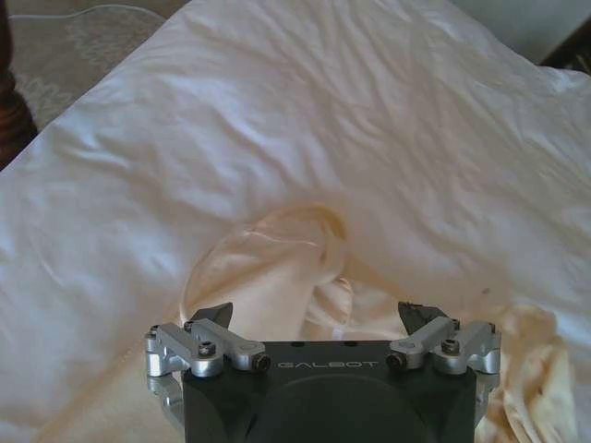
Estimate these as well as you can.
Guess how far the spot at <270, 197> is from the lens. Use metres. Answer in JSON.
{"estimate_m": 0.423}
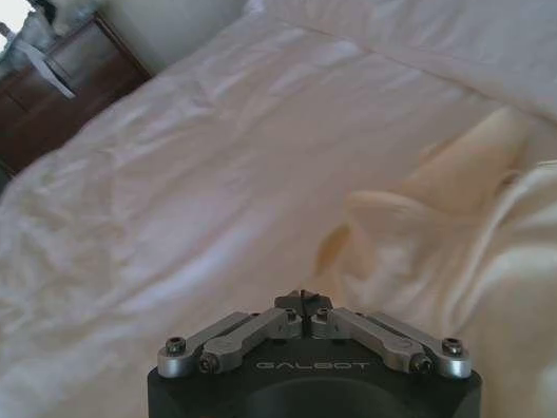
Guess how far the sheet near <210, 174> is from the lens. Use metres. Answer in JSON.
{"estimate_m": 0.650}
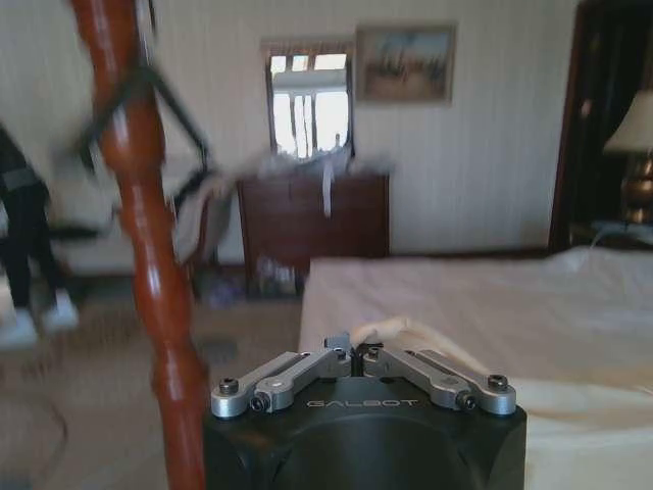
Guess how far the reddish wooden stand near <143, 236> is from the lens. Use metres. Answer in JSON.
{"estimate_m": 0.532}
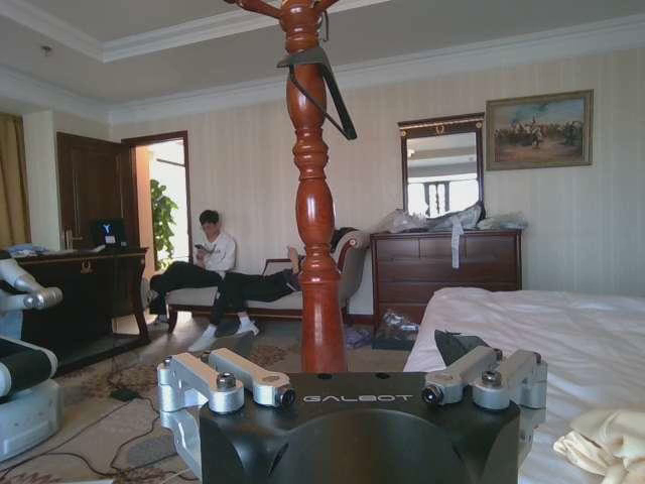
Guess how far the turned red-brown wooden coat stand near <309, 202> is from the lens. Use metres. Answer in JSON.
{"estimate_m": 0.788}
